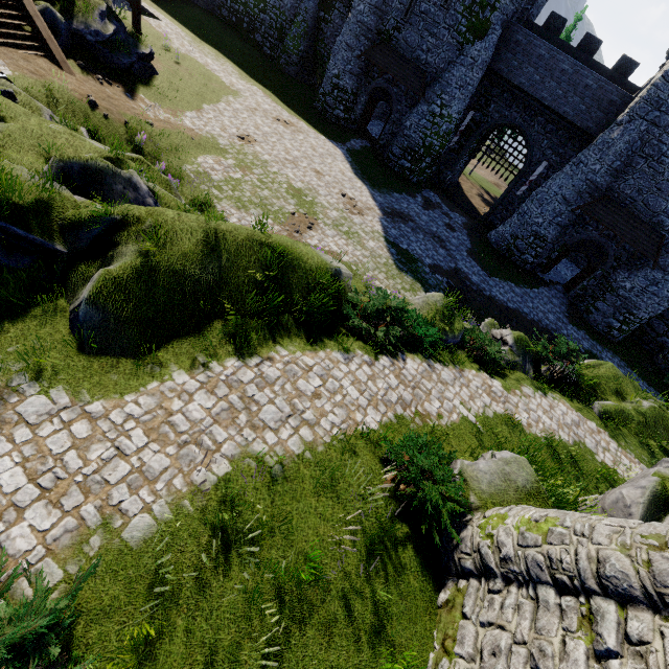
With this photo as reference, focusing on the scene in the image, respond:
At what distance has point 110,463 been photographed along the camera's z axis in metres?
5.43

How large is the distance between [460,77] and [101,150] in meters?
24.0

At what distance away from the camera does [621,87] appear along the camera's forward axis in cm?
2386

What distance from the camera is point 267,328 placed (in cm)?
838

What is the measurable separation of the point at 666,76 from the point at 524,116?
810 cm

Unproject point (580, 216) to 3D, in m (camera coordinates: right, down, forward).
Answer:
(17.23, -8.23, 23.41)

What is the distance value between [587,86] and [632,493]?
27574 mm

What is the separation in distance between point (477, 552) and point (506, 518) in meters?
0.82

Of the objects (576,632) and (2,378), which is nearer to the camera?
(576,632)

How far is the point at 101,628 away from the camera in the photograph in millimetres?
4250

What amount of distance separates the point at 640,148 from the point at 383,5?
65.7ft

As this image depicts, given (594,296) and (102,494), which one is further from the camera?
(594,296)

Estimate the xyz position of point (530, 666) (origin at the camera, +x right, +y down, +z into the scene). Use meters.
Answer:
(2.62, 4.43, 4.47)

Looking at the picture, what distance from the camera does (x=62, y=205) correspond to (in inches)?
287

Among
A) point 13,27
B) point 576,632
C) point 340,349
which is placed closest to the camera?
point 576,632

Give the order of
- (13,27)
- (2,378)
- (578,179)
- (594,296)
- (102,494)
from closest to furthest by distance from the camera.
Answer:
(102,494)
(2,378)
(13,27)
(578,179)
(594,296)

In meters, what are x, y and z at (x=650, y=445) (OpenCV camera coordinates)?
(12.76, 4.49, 13.50)

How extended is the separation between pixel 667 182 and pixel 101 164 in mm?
29151

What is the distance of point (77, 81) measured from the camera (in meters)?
14.2

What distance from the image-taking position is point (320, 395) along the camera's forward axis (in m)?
7.69

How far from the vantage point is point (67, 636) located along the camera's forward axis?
4113mm

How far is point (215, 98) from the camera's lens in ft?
72.2
